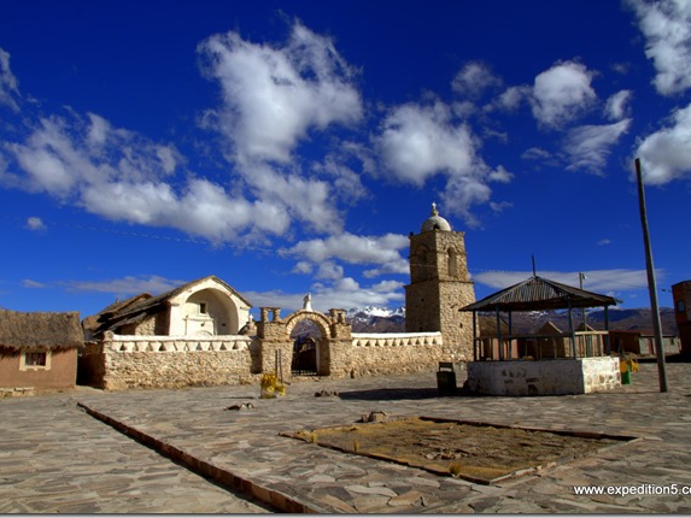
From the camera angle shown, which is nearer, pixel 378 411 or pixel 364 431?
pixel 364 431

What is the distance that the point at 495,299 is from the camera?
15.7 m

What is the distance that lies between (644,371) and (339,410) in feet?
53.7

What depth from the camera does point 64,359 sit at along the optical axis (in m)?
20.0

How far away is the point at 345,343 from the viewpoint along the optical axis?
25.5m

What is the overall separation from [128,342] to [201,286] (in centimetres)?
770

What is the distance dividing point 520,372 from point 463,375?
9.80 metres

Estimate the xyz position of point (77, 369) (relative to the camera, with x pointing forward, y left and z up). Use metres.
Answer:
(22.21, 11.94, -4.94)

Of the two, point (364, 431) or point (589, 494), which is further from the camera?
point (364, 431)

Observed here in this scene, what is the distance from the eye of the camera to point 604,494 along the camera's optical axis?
14.4 feet

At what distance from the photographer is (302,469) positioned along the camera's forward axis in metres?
5.64

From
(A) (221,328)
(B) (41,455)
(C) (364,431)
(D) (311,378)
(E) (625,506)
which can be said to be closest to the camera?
(E) (625,506)

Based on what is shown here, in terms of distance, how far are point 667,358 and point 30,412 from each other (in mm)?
35835

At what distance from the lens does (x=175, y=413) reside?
11.2 meters

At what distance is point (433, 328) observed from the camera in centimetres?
3189

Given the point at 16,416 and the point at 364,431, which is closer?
the point at 364,431

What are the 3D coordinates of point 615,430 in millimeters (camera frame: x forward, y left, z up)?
(7511, -4048, -2580)

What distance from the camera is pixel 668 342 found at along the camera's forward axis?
144ft

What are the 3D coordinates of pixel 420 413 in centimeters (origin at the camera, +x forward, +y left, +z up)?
(1043, -156, -324)

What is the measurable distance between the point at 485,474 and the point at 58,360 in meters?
19.7

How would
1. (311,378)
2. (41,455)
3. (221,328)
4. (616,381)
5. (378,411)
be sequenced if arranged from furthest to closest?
(221,328) → (311,378) → (616,381) → (378,411) → (41,455)

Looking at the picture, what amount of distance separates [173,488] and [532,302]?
13.1 metres

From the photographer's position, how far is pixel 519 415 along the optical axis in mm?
9839
